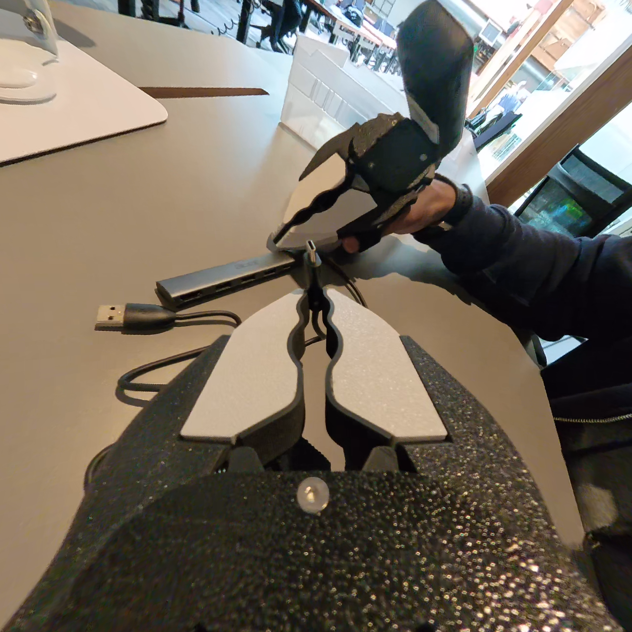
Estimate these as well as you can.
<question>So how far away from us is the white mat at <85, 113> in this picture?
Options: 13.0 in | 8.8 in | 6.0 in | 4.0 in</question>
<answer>8.8 in</answer>
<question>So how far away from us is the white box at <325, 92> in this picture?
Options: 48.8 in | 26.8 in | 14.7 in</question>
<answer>14.7 in</answer>
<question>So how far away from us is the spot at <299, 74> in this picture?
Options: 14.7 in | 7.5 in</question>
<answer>14.7 in</answer>
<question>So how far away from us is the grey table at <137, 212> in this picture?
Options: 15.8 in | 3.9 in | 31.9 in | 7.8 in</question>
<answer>7.8 in</answer>
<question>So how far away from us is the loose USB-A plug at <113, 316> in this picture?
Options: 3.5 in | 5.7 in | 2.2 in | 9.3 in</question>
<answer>5.7 in</answer>
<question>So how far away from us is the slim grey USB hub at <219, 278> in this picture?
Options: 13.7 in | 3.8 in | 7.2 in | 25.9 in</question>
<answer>7.2 in</answer>
